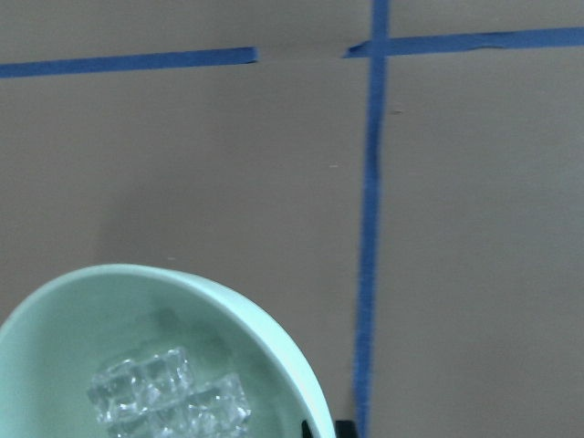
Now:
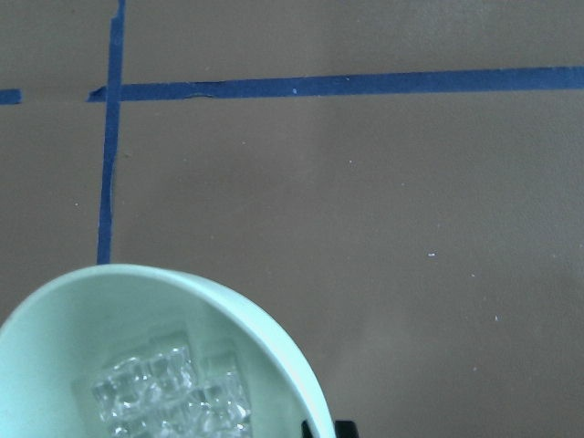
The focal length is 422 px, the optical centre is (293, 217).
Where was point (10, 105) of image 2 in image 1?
[244, 64]
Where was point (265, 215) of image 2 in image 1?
[571, 167]
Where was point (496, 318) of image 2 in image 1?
out of view
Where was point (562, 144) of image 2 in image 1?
out of view
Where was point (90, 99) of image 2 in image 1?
[349, 54]
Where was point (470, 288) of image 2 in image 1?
out of view
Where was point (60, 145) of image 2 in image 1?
[311, 104]
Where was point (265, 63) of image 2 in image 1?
[563, 13]
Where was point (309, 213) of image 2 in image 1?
out of view
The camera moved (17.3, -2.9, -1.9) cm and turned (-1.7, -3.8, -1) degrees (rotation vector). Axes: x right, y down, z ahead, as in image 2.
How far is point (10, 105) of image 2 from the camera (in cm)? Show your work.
Match in image 1: (244, 64)
Lens distortion: small
Without the rotation = (244, 64) rotated by (1.7, 3.8, 1) degrees = (275, 50)
Parallax in x = 275 − 10 = 265 px
Pixels from centre = 275 − 293 = -18 px
Depth = (focal length × move right − pixels from centre × move ahead) ÷ parallax = (422 × 17.3 − (-18) × (-1.9)) ÷ 265 = (7300.6 − 34.2) ÷ 265 = 7266.4 ÷ 265 = 27.4 cm
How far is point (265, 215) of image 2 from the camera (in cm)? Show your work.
Match in image 1: (571, 167)
Lens distortion: small
Without the rotation = (571, 167) rotated by (1.7, 3.8, 1) degrees = (615, 157)
Parallax in x = 615 − 265 = 350 px
Pixels from centre = 615 − 293 = 322 px
Depth = (focal length × move right − pixels from centre × move ahead) ÷ parallax = (422 × 17.3 − 322 × (-1.9)) ÷ 350 = (7300.6 − (-611.8)) ÷ 350 = 7912.4 ÷ 350 = 22.6 cm
